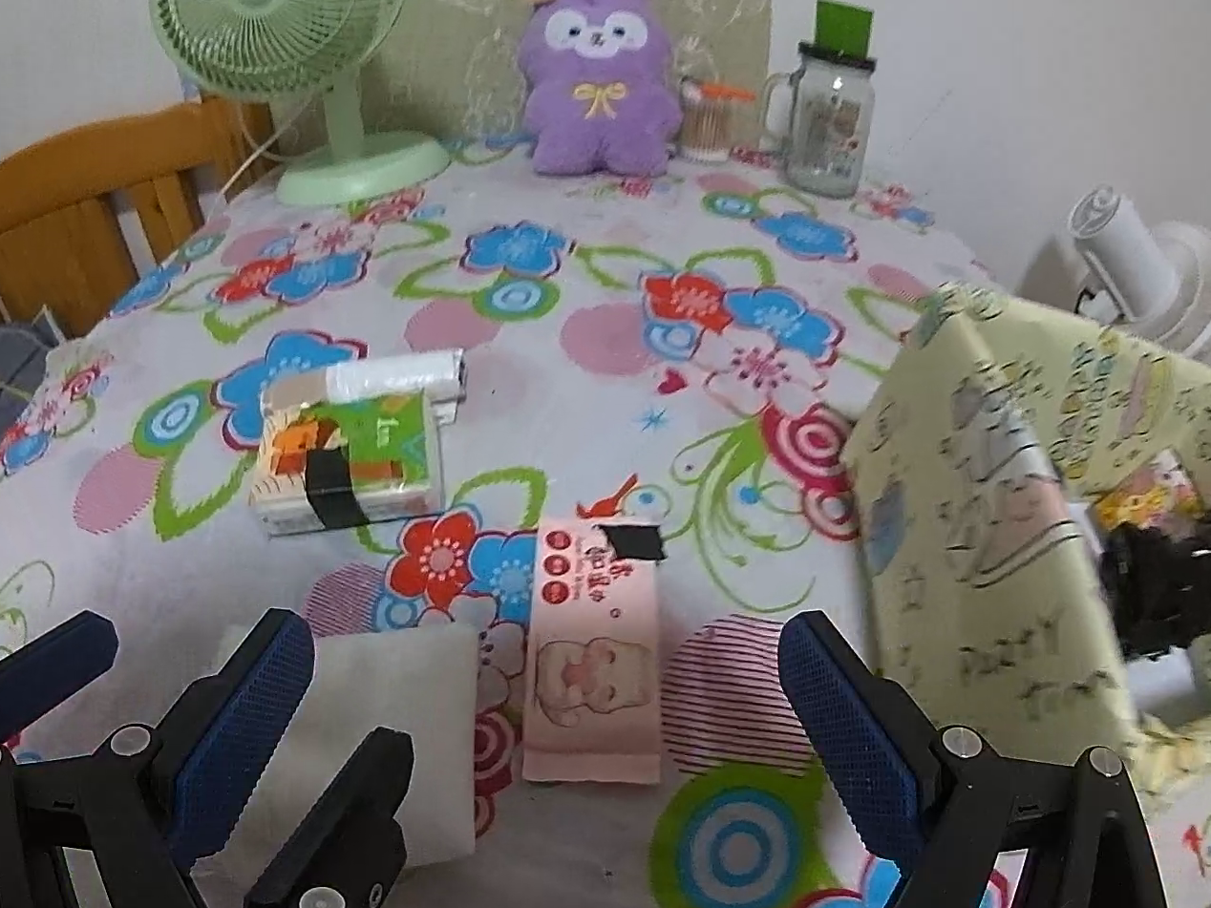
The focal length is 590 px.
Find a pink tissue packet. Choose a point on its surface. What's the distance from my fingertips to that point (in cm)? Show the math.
Where the fingertips would meet: pixel (549, 614), depth ≈ 12.9 cm
Pink tissue packet: pixel (593, 658), depth ≈ 17.0 cm
Ahead = object depth - fingertip depth = 17.0 - 12.9 = 4.1 cm
Right of the fingertips ≈ 1.4 cm
Down from the fingertips ≈ 2.6 cm
Distance = √(ahead² + right² + down²) = √(4.1² + 1.4² + 2.6²) = 5.1 cm
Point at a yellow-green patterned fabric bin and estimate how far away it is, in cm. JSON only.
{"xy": [999, 486], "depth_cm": 10.9}
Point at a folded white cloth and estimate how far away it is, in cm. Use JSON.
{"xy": [397, 715], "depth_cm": 14.8}
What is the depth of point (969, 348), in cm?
12.9
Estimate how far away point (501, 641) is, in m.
0.18
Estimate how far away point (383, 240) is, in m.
0.40
